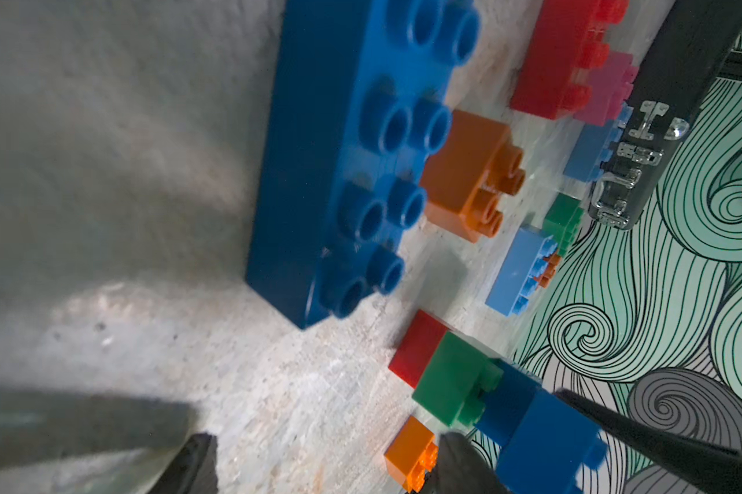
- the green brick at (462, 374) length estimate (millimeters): 34
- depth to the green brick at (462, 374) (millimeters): 162
